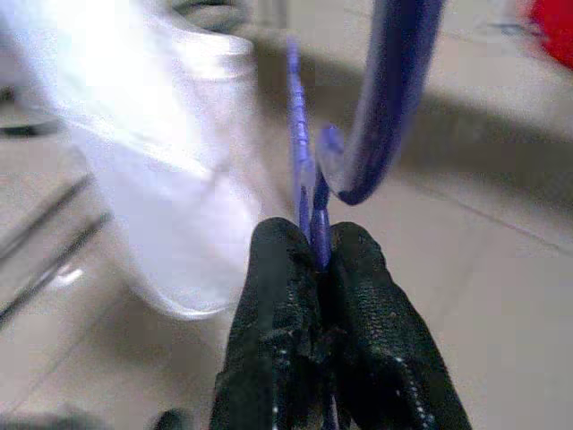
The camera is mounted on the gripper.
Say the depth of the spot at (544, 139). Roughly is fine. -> 852 millimetres
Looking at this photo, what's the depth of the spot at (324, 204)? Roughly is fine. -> 82 millimetres
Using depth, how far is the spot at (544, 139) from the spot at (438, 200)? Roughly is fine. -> 309 millimetres
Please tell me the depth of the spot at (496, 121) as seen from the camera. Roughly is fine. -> 882 millimetres
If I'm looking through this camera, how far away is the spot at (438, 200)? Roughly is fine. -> 818 millimetres
